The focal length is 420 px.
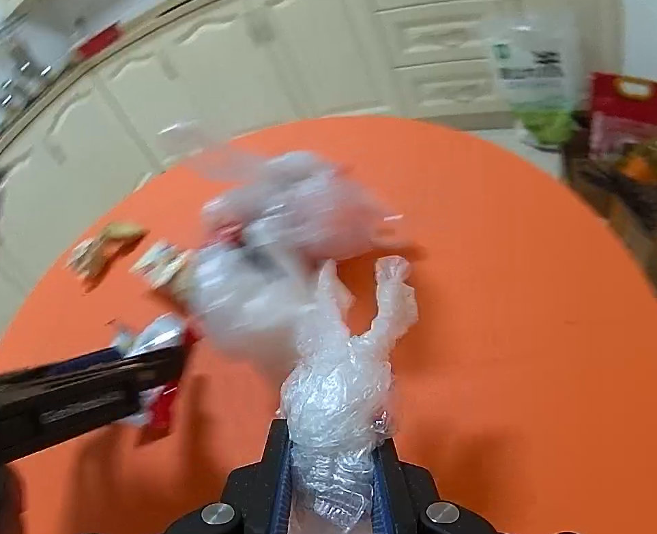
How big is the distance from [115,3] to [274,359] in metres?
2.42

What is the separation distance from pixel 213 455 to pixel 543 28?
133.1 centimetres

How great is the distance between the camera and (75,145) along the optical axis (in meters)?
1.44

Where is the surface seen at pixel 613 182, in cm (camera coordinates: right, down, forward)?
(60.1, -20.4, 73.4)

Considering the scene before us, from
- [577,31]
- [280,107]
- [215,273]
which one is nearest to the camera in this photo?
[215,273]

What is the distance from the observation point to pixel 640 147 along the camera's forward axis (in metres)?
0.71

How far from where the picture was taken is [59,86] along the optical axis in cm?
134.3

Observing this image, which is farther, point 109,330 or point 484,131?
point 484,131

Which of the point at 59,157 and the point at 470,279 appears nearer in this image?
the point at 470,279

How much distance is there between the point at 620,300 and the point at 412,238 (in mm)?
112

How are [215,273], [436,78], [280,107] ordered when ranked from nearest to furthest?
1. [215,273]
2. [436,78]
3. [280,107]

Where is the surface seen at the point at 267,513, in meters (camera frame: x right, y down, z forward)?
(-0.011, 0.044, 0.065)

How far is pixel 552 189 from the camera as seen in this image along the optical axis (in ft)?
0.71

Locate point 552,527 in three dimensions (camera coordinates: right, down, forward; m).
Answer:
(0.078, 0.085, 0.107)

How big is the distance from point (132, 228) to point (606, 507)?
1.209ft

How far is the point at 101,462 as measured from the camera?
0.19m

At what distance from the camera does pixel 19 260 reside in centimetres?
118.7

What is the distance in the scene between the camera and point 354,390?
88 mm

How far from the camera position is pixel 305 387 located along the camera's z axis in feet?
0.30

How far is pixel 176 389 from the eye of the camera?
0.670ft

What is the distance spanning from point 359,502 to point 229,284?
3.95 inches

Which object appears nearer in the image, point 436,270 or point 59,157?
point 436,270

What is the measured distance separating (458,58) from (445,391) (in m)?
1.34
